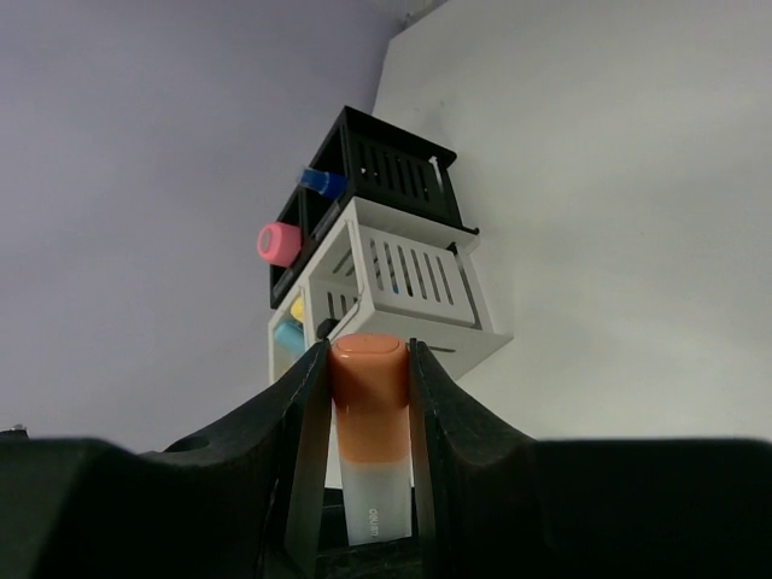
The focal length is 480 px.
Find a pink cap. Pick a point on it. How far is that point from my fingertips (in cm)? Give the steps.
Where the fingertips would meet: pixel (371, 354), depth ≈ 14.9 cm
Pink cap: pixel (280, 238), depth ≈ 45.2 cm
Forward = object depth − fingertip depth = 45.2 − 14.9 = 30.3 cm
Right of the fingertips ≈ -9.7 cm
Down from the fingertips ≈ -7.1 cm
Total distance = √(forward² + right² + down²) = √(30.3² + (-9.7)² + (-7.1)²) = 32.6 cm
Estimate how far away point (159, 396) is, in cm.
61.3
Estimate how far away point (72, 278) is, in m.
0.55
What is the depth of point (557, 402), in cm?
32.4
